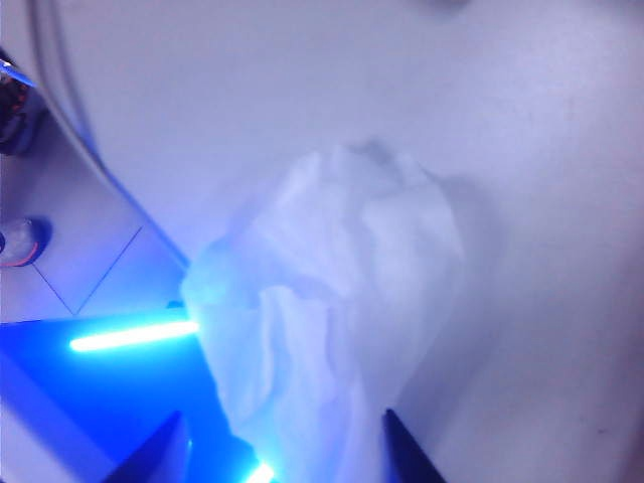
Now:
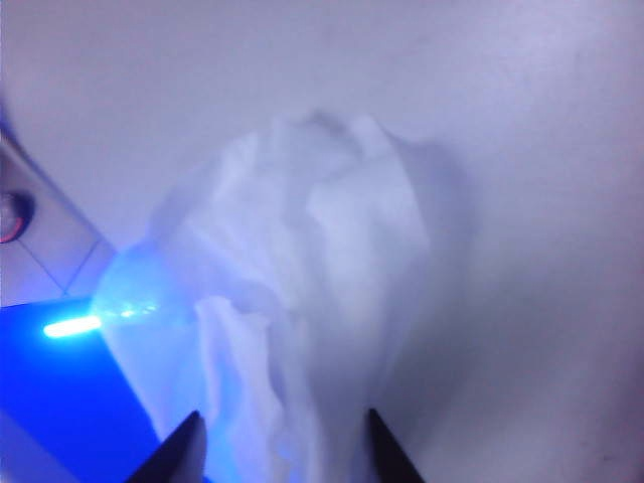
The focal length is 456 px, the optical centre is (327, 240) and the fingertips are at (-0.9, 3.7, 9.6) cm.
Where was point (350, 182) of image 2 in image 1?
[392, 202]
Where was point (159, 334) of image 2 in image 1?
[228, 314]
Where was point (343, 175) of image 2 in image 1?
[386, 196]
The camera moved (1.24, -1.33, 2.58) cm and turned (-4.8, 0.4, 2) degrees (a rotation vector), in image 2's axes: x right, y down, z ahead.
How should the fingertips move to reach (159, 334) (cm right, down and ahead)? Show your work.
Match in image 1: (228, 314)
Lens distortion: small
Corrected for the turn = (228, 314) rotated by (4.8, -0.4, -2) degrees = (228, 279)
Parallax in x = 228 − 159 = 69 px
Pixels from centre = 228 − 327 = -99 px
Depth = (focal length × move right − pixels from centre × move ahead) ÷ parallax = (456 × 1.24 − (-99) × 2.58) ÷ 69 = (565.44 − (-255.42)) ÷ 69 = 820.86 ÷ 69 = 11.9 cm
Right of the camera = (x − centre x) × depth ÷ focal length = (159 − 327) × 11.9 ÷ 456 = -4.4 cm
Down from the camera = (y − centre y) × depth ÷ focal length = (334 − 240) × 11.9 ÷ 456 = 2.5 cm
Offset = (right, down, depth) − fingertips = (-4.4, 2.5, 11.9) − (-0.9, 3.7, 9.6) = (-3.5, -1.2, 2.3) cm
Is that point where the fingertips would close? no
